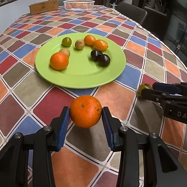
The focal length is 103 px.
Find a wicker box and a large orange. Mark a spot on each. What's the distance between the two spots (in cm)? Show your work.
Wicker box: at (44, 6), depth ≈ 63.0 cm
Large orange: at (85, 111), depth ≈ 10.7 cm
Gap across the image ≈ 74.8 cm
Depth gap = 63.0 - 10.7 = 52.3 cm
Total distance = √(gap across the image² + depth gap²) = √(74.8² + 52.3²) = 91.3 cm
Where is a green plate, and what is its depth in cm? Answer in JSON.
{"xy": [81, 76], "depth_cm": 19.8}
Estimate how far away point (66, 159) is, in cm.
11.6
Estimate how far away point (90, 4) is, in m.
0.64
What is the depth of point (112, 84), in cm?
20.4
